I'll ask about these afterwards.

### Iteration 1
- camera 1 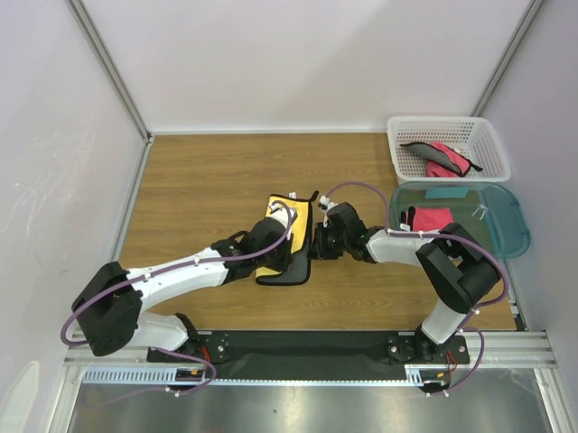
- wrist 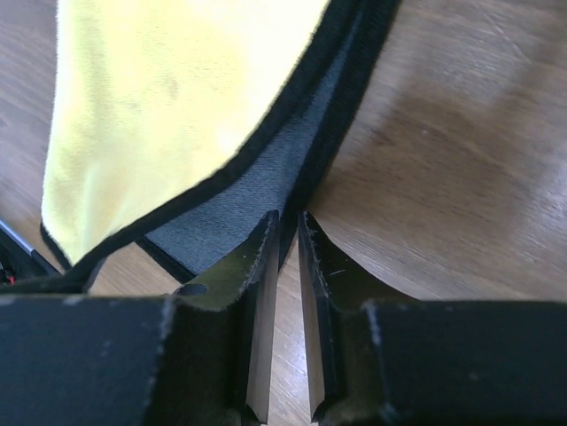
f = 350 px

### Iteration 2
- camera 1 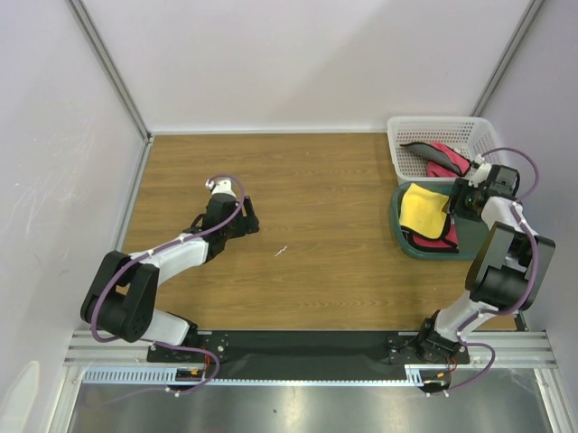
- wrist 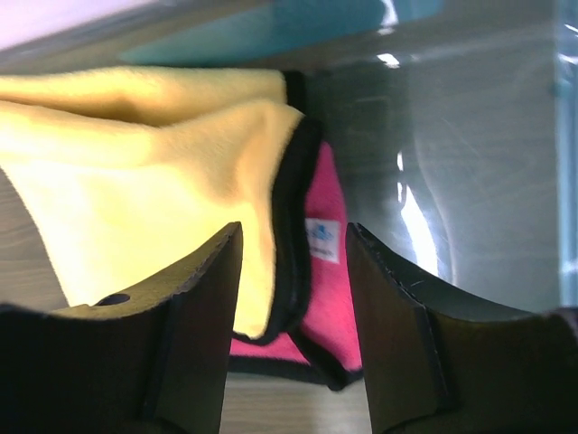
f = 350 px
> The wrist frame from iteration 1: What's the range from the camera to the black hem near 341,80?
roughly 134mm
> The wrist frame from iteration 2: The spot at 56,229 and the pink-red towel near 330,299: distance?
roughly 150mm
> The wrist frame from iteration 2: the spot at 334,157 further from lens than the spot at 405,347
yes
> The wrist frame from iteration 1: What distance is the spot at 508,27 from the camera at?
roughly 108mm
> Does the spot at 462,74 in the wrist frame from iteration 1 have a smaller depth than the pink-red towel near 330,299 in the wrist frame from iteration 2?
yes
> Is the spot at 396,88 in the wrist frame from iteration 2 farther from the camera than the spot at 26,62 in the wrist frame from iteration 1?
no
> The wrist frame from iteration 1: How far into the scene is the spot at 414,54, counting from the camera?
roughly 123mm
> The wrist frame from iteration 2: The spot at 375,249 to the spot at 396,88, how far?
roughly 102mm
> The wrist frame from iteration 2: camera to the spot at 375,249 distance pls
roughly 110mm
